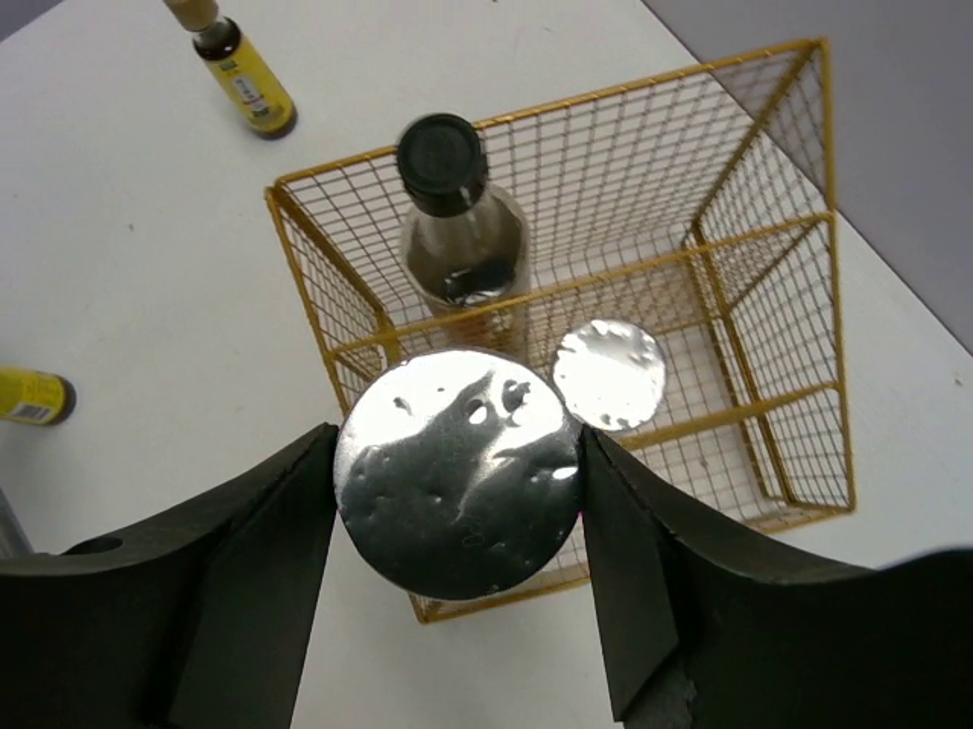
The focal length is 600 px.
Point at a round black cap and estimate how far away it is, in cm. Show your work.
Pixel: (441, 158)
Endpoints: (426, 117), (458, 212)
Size in the image = √((458 − 426)² + (212 − 117)²) = 100 px
Actual size ≈ 3.4 cm
Depth = focal length × actual size / size in the image = 600 × 3.4 / 100 = 20.4 cm
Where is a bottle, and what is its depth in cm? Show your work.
Pixel: (234, 61)
Endpoints: (214, 75), (253, 48)
Size in the image = √((253 − 214)² + (75 − 48)²) = 47 px
Actual size ≈ 3.6 cm
Depth = focal length × actual size / size in the image = 600 × 3.6 / 47 = 46.0 cm
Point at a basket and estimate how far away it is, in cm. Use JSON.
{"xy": [674, 193], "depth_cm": 49.6}
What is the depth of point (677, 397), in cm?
46.6
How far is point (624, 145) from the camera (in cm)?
51.5
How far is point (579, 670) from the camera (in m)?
0.44
